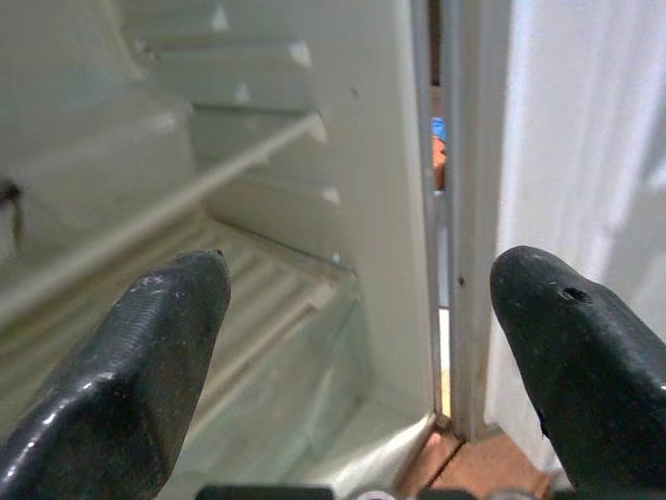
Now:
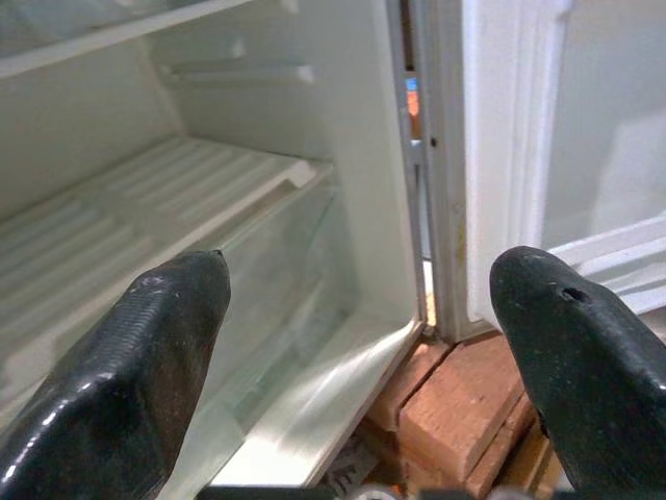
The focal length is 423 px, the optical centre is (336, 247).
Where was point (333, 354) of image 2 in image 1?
[347, 448]
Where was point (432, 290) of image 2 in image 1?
[449, 395]
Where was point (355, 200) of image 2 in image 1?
[376, 308]
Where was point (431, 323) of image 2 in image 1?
[445, 413]
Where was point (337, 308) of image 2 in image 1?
[352, 397]
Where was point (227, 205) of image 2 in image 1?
[248, 338]
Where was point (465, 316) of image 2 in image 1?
[481, 420]
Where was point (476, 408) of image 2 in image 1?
out of view
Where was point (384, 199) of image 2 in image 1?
[407, 315]
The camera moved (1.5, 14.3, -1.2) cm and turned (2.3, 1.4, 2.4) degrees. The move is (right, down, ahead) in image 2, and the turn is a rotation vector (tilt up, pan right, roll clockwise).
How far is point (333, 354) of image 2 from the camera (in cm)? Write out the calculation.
Same point in image 1: (347, 448)
Lens distortion: small
With the camera's turn undone = (347, 448) rotated by (-2.3, -1.4, -2.4) degrees = (346, 469)
Shift in y = 469 - 354 = 115 px
Pixels from centre = 469 - 247 = 222 px
Depth = (focal length * move down - pixels from centre * move ahead) / shift = (423 * 14.3 - 222 * (-1.2)) / 115 = (6048.9 - (-266.4)) / 115 = 6315.3 / 115 = 54.9 cm
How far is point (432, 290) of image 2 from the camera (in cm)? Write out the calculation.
Same point in image 1: (449, 395)
Lens distortion: small
With the camera's turn undone = (449, 395) rotated by (-2.3, -1.4, -2.4) degrees = (446, 409)
Shift in y = 409 - 290 = 119 px
Pixels from centre = 409 - 247 = 162 px
Depth = (focal length * move down - pixels from centre * move ahead) / shift = (423 * 14.3 - 162 * (-1.2)) / 119 = (6048.9 - (-194.4)) / 119 = 6243.3 / 119 = 52.5 cm
